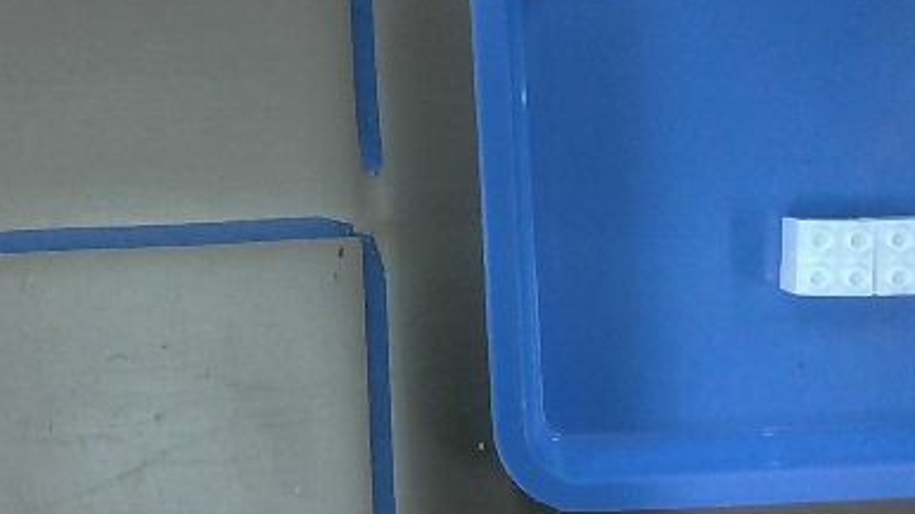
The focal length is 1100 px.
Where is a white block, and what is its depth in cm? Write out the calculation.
Position in the image: (826, 252)
Opposite edges: (827, 221), (827, 294)
Apparent size = 294 − 221 = 73 px
Actual size ≈ 3.1 cm
Depth = focal length × actual size / apparent size = 1100 × 3.1 / 73 = 46.7 cm
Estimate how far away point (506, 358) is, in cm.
46.3
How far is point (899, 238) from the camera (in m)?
0.463
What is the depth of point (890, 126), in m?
0.479
